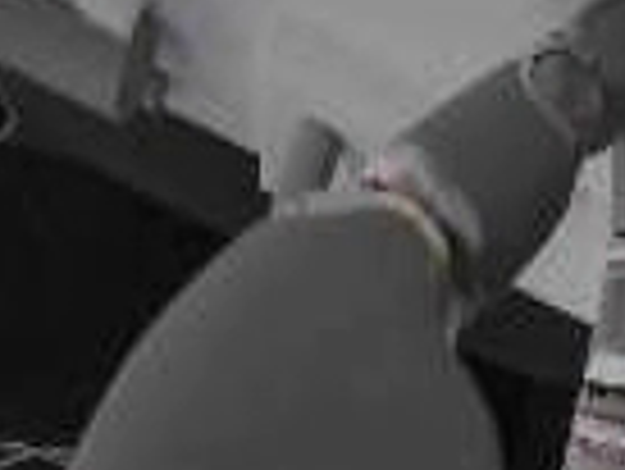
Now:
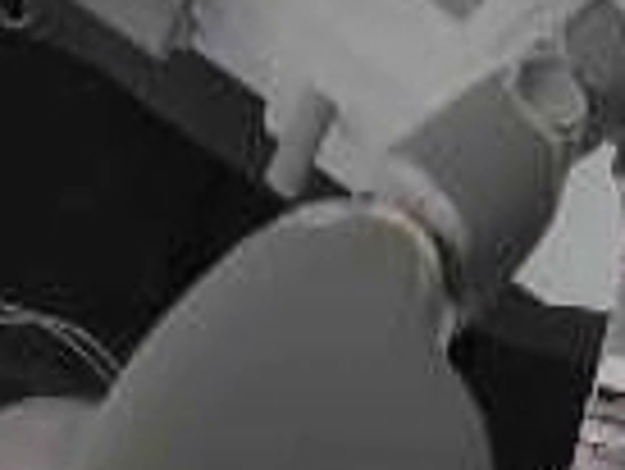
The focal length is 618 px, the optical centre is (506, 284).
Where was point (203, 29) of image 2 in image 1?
[173, 82]
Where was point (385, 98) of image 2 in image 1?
[389, 104]
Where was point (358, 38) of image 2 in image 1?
[358, 32]
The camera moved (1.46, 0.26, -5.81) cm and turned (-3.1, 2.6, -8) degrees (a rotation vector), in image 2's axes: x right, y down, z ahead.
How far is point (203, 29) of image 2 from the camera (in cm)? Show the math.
In image 1: (173, 82)
Lens distortion: too large to triangulate
Depth ≈ 28.5 cm
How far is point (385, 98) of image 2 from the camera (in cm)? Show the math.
In image 1: (389, 104)
Lens distortion: too large to triangulate
Depth ≈ 23.0 cm
